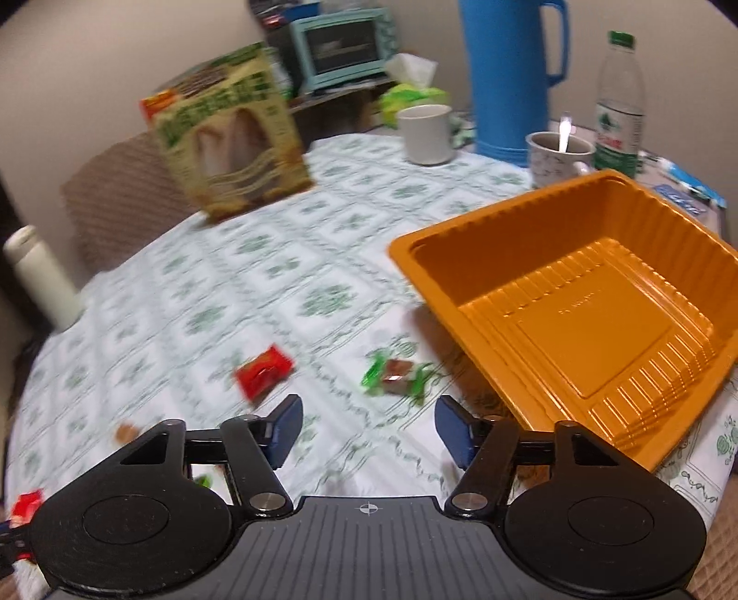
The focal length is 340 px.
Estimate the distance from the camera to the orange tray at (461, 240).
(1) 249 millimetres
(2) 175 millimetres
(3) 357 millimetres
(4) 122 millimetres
1
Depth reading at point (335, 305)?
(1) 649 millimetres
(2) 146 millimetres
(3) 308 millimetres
3
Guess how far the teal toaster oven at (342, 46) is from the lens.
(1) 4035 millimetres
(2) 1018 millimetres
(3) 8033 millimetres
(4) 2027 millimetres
2
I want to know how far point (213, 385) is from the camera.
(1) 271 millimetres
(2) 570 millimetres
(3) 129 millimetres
1
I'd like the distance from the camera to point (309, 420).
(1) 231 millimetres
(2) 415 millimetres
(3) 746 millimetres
1
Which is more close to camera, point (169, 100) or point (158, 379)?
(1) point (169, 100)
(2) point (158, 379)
2
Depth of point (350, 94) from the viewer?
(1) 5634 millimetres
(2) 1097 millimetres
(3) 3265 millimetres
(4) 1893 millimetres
2
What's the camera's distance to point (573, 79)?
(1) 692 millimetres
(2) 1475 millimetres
1
